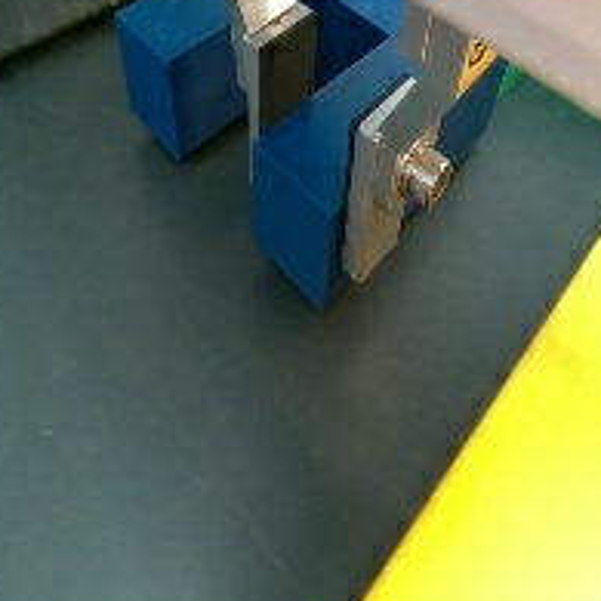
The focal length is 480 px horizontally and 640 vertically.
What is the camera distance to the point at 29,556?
4.55 inches

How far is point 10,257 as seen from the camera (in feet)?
0.516

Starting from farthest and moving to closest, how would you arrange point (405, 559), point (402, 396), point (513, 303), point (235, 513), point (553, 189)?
point (553, 189), point (513, 303), point (402, 396), point (235, 513), point (405, 559)

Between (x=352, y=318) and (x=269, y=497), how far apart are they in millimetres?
52

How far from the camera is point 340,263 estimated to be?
148mm

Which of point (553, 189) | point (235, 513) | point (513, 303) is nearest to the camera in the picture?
point (235, 513)

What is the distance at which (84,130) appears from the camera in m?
0.189

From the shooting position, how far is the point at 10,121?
7.43 inches

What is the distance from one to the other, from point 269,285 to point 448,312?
6.0 centimetres

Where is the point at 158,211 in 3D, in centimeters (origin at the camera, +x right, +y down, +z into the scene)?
(-5.1, -2.4, 17.2)

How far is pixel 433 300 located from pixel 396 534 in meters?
0.062

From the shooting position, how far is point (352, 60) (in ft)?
0.657

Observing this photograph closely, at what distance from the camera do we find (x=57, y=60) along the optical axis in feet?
0.688

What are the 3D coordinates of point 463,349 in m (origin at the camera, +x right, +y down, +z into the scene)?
(0.052, 0.012, 0.155)

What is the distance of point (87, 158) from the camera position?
0.182m

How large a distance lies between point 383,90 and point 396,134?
0.052 m

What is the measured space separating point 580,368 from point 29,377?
145 millimetres

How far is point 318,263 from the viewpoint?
0.145 m

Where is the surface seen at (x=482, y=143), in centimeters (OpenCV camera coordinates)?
(7.7, -5.0, 20.4)

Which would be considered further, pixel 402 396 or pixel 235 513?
pixel 402 396

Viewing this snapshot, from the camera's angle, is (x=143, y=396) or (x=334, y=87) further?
(x=334, y=87)

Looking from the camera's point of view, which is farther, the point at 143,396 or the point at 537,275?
the point at 537,275

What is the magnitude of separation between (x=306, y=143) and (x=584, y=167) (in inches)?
5.10
